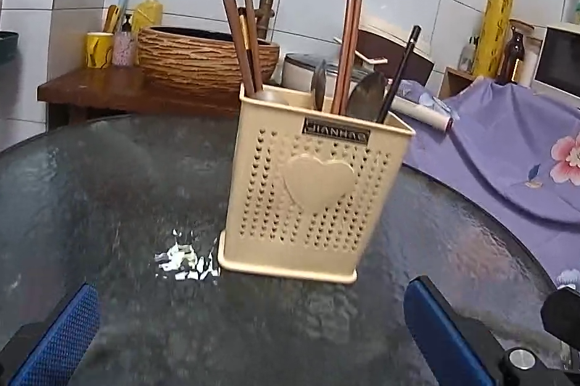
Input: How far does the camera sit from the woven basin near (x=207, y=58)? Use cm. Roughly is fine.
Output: ~84 cm
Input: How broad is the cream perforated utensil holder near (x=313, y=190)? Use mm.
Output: ~131 mm
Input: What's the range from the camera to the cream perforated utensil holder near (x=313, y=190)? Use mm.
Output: ~302 mm
